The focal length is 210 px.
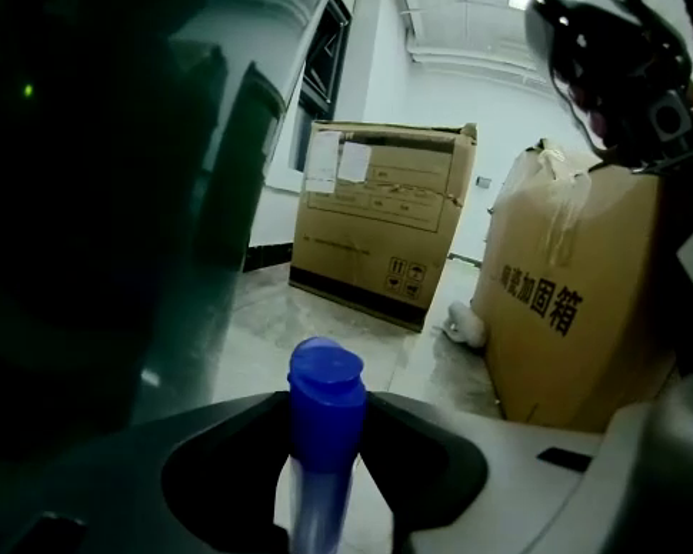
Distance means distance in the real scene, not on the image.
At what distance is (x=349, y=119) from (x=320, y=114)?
22.9 cm

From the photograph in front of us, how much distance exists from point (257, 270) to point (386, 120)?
192.9 cm

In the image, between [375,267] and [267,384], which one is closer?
[267,384]

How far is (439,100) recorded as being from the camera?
2.310m

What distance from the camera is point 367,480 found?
199mm

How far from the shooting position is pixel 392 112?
1.906 meters

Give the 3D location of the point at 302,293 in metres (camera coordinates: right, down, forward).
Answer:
(-0.147, 0.055, 0.704)

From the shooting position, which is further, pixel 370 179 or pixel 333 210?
pixel 333 210

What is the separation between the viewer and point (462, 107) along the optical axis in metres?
2.245

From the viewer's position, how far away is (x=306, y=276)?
71.2 centimetres

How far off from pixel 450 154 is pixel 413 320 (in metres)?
0.439

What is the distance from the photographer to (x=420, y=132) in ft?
1.564

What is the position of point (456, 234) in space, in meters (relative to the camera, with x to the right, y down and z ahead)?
(1.404, -0.538, 2.625)

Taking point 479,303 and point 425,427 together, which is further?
point 479,303

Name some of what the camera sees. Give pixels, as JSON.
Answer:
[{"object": "bottle", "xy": [322, 450]}]

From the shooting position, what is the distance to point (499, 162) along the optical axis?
226.5 cm

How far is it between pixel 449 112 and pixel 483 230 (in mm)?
1580

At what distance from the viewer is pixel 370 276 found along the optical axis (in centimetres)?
62.8
